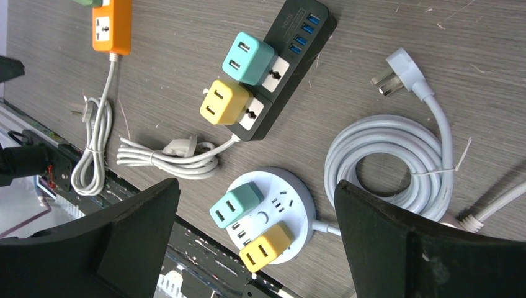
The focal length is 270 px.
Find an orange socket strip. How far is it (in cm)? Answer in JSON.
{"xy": [112, 15], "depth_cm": 38.5}
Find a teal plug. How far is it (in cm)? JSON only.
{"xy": [242, 198], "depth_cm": 26.7}
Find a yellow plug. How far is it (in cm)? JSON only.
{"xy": [263, 249], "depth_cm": 25.6}
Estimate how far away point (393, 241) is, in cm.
8.4
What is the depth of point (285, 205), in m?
0.288
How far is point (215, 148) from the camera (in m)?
0.329
